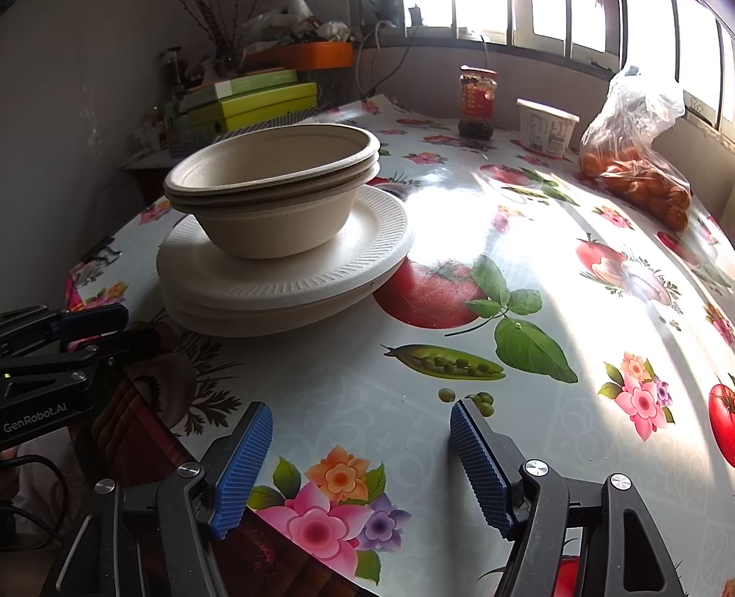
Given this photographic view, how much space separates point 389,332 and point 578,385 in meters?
0.103

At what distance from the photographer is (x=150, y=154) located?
2.557 ft

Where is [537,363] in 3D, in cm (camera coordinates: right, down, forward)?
(8.6, 3.1, 13.9)

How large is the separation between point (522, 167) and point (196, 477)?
0.464 meters

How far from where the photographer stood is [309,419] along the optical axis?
0.123 meters

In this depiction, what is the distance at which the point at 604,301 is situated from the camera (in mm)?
171

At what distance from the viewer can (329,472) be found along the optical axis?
0.346 feet

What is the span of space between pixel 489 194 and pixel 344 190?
20.8 centimetres

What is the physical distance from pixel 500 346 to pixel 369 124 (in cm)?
57.7

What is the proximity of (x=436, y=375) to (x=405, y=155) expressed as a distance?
0.337 meters

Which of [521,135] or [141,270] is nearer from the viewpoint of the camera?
[141,270]

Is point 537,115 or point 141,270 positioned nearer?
point 141,270

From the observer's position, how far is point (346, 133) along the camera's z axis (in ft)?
0.657

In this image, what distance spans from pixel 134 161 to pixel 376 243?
1.070 m

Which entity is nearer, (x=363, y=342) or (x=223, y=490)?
(x=223, y=490)

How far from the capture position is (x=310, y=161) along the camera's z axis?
216 millimetres

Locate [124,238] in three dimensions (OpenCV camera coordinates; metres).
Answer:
(-0.287, -0.079, 0.286)

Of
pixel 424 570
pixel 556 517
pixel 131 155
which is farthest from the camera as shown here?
pixel 131 155

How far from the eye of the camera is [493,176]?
333 millimetres

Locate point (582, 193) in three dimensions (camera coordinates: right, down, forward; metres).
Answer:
(0.276, -0.142, 0.319)

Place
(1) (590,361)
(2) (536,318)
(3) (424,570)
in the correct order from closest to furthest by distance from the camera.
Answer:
1. (3) (424,570)
2. (1) (590,361)
3. (2) (536,318)

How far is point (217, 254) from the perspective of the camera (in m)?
0.187

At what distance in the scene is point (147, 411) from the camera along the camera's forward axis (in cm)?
12.3
